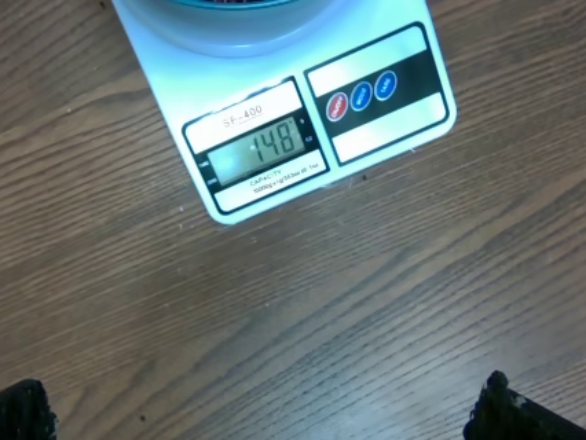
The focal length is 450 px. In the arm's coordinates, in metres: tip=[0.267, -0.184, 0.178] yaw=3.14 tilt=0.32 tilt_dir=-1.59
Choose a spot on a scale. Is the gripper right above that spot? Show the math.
Scale: pixel (300, 87)
Spot straight below the gripper: (267, 261)
Offset right in the image ≈ 0.017 m
Offset up in the image ≈ 0.101 m
Image right, in the arm's axes = (cos(yaw), sin(yaw)) = (cos(3.14), sin(3.14)) = (-1.000, 0.002)
Image up, in the arm's axes = (-sin(yaw), cos(yaw)) = (-0.002, -1.000)
Move = offset right × image right + offset up × image up = 0.017 × (-1.000, 0.002) + 0.101 × (-0.002, -1.000) = (-0.017, -0.101) m
New position = tip + move = (0.267, -0.184) + (-0.017, -0.101) = (0.250, -0.285) m
Distance to move = √((-0.017)² + (-0.101)²) = 0.102 m
Lined up (within 0.02 m)? 0.102 ≥ 0.02, so no
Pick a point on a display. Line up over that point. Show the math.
Display: pixel (273, 143)
Spot straight below the gripper: (267, 261)
Offset right in the image ≈ 0.003 m
Offset up in the image ≈ 0.071 m
Image right, in the arm's axes = (cos(yaw), sin(yaw)) = (cos(3.14), sin(3.14)) = (-1.000, 0.002)
Image up, in the arm's axes = (-sin(yaw), cos(yaw)) = (-0.002, -1.000)
Move = offset right × image right + offset up × image up = 0.003 × (-1.000, 0.002) + 0.071 × (-0.002, -1.000) = (-0.003, -0.071) m
New position = tip + move = (0.267, -0.184) + (-0.003, -0.071) = (0.264, -0.255) m
Distance to move = √((-0.003)² + (-0.071)²) = 0.071 m
Already lined up (within 0.02 m)? 0.071 ≥ 0.02, so no
